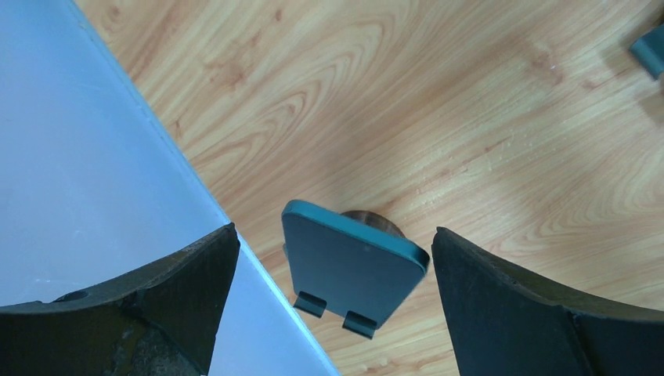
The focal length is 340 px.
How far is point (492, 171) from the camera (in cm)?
26.9
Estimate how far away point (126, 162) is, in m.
0.367
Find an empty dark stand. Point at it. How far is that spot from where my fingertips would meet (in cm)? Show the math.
Where the fingertips would meet: at (334, 231), depth ≈ 14.9 cm
Empty dark stand: at (352, 270), depth ≈ 17.6 cm
Forward = object depth - fingertip depth = 17.6 - 14.9 = 2.7 cm
Right of the fingertips ≈ 0.9 cm
Down from the fingertips ≈ 2.4 cm
Distance = √(forward² + right² + down²) = √(2.7² + 0.9² + 2.4²) = 3.7 cm
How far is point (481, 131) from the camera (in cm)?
26.2
